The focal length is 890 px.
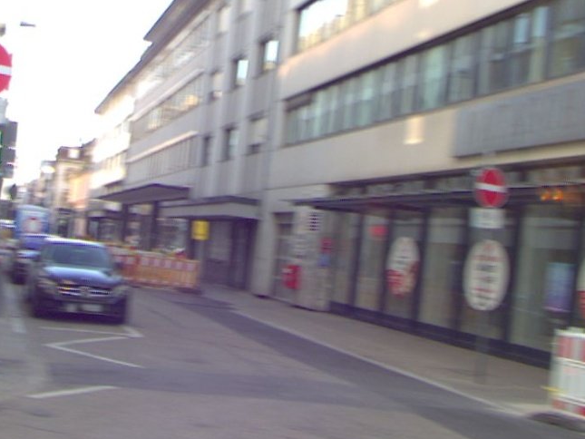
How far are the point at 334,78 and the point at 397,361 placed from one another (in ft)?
40.9

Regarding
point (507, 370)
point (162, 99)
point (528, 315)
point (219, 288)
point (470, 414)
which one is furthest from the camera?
point (162, 99)

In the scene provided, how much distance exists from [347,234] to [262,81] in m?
9.97

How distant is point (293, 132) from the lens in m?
30.7

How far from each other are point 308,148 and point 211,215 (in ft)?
22.6

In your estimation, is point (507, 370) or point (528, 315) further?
point (528, 315)

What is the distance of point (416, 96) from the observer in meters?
25.6

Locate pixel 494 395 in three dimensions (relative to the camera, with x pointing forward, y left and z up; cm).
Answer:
(1335, -285, -245)

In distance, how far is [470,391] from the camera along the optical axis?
44.4ft

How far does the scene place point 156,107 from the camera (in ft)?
189

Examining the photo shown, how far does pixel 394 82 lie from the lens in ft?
77.6

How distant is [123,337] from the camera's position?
47.4ft

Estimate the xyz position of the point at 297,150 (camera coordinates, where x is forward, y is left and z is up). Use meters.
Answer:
(29.62, -0.08, 2.15)

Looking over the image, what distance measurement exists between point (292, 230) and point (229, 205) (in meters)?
3.15

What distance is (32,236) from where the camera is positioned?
2986cm

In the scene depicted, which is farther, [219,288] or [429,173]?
[219,288]

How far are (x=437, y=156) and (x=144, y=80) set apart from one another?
152 ft

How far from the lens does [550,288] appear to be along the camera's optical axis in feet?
55.4

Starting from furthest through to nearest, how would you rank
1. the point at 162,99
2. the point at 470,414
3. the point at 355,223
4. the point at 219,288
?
the point at 162,99 → the point at 219,288 → the point at 355,223 → the point at 470,414

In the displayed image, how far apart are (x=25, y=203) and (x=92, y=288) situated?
604 inches

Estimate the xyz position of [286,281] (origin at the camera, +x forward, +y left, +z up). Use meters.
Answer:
(28.22, 0.27, -1.88)

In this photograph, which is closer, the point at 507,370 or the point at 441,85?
the point at 507,370

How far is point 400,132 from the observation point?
74.1 ft
